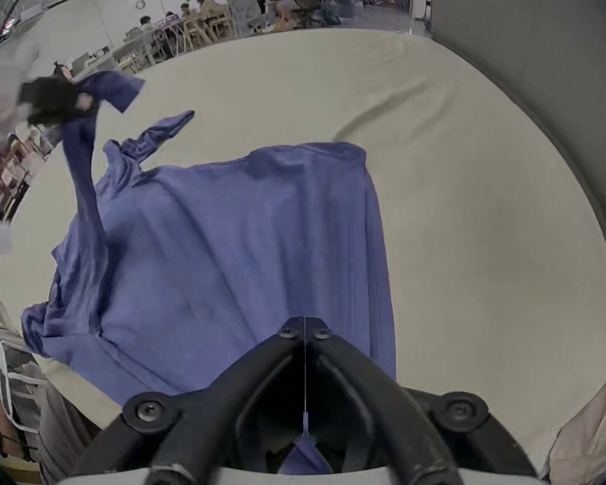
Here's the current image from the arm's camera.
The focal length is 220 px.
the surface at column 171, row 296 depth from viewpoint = 21.3 cm
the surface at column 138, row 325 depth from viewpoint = 19.8 cm
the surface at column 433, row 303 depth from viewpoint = 18.4 cm
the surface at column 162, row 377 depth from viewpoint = 17.0 cm
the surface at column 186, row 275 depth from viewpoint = 22.3 cm
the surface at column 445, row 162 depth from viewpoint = 26.1 cm
